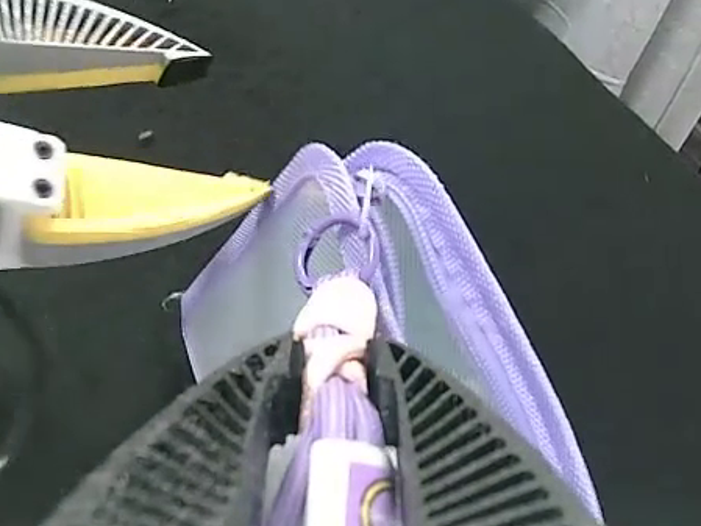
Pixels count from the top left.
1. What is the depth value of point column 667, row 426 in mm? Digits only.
403
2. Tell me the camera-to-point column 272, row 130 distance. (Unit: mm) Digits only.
433
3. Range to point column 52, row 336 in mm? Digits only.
359
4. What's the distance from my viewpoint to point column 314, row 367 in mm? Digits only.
130
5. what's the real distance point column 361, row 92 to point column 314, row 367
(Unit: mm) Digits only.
353
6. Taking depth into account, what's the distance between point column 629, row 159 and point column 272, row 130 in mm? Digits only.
241
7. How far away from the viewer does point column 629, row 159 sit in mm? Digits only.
472
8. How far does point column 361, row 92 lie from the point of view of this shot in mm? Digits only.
458
